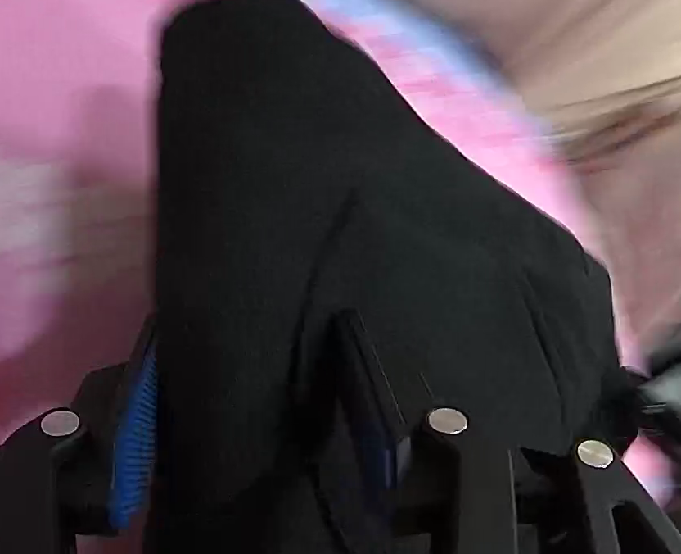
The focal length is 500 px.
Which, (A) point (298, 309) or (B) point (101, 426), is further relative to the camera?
(A) point (298, 309)

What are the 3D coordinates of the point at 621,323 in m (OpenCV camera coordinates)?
(0.500, 0.097, 0.795)

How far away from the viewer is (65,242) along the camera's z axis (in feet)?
0.617

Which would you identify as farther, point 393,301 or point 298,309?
point 393,301

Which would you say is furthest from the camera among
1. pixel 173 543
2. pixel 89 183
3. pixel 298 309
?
pixel 89 183

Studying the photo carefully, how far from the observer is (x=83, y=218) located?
0.199 m

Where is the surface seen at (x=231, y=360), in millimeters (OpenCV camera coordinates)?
(-24, 19, 109)

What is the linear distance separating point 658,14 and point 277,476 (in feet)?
2.654

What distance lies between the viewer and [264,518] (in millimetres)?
99

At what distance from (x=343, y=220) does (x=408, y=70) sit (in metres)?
0.453

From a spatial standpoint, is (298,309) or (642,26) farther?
(642,26)

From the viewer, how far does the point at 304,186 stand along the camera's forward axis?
13.9 cm

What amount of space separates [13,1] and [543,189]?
0.696m

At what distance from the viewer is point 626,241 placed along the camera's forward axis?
786 millimetres

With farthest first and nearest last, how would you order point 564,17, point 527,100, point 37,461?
point 527,100 → point 564,17 → point 37,461

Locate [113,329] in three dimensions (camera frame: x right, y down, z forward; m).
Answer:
(-0.090, 0.023, 0.189)

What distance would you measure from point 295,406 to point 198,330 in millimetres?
28

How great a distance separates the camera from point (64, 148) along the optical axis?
205mm

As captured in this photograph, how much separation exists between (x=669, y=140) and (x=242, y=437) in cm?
89.2

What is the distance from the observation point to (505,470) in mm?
71

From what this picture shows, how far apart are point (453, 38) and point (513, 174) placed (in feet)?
0.770

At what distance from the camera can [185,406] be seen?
10.3 cm

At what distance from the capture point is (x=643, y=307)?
2.505ft
